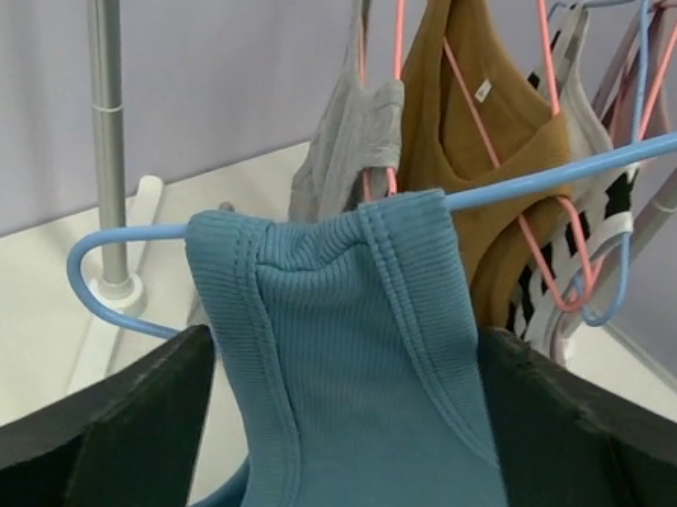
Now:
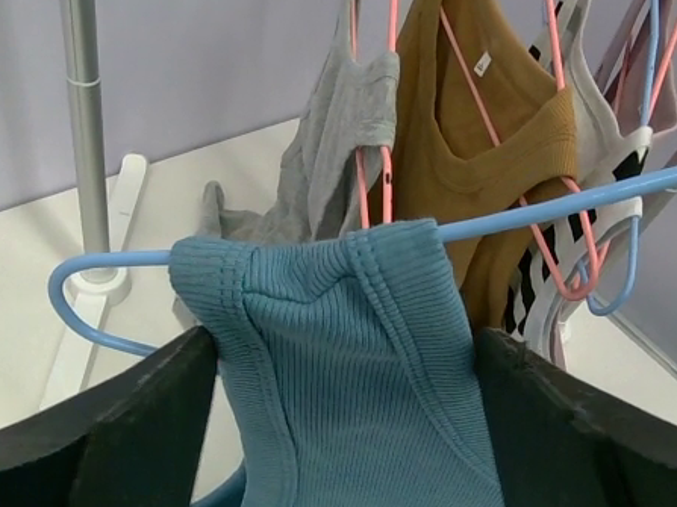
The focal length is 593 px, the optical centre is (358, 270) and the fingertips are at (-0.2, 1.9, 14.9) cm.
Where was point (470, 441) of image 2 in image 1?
[471, 421]
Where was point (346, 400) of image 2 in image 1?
[349, 379]
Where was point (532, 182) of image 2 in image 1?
[530, 201]
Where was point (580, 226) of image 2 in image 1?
[575, 241]
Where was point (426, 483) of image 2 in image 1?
[428, 468]
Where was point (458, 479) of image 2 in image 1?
[459, 463]
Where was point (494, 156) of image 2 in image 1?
[494, 177]
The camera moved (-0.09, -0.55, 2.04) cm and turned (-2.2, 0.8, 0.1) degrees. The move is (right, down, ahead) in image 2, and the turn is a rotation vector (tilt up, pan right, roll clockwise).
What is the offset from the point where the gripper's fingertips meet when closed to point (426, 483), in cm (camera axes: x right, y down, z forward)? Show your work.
In image 1: (428, 468)
Lens distortion: small
Without the rotation = (428, 468) rotated by (2.2, -0.8, -0.1) degrees = (419, 443)
Disparity in y = 443 - 483 = -40 px
Pixels from centre = 443 - 270 = 173 px
Depth = (focal length * move down - pixels from centre * move ahead) / disparity = (593 * (-0.55) - 173 * 2.04) / (-40) = (-326.15 - 352.92) / (-40) = -679.07 / (-40) = 17.0 cm
Right of the camera = (x - centre x) * depth / focal length = (426 - 358) * 17.0 / 593 = 1.9 cm
Down from the camera = (y - centre y) * depth / focal length = (483 - 270) * 17.0 / 593 = 6.1 cm
From the fingertips = (right, down, depth) - fingertips = (1.9, 6.1, 17.0) - (-0.2, 1.9, 14.9) = (2.1, 4.2, 2.1) cm
Between the fingers? no
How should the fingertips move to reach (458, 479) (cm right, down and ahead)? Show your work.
In image 1: (459, 463)
Lens distortion: small
Without the rotation = (459, 463) rotated by (2.2, -0.8, -0.1) degrees = (450, 438)
Disparity in y = 438 - 479 = -41 px
Pixels from centre = 438 - 270 = 168 px
Depth = (focal length * move down - pixels from centre * move ahead) / disparity = (593 * (-0.55) - 168 * 2.04) / (-41) = (-326.15 - 342.72) / (-41) = -668.87 / (-41) = 16.3 cm
Right of the camera = (x - centre x) * depth / focal length = (458 - 358) * 16.3 / 593 = 2.7 cm
Down from the camera = (y - centre y) * depth / focal length = (479 - 270) * 16.3 / 593 = 5.7 cm
From the fingertips = (right, down, depth) - fingertips = (2.7, 5.7, 16.3) - (-0.2, 1.9, 14.9) = (2.9, 3.8, 1.4) cm
Between the fingers? no
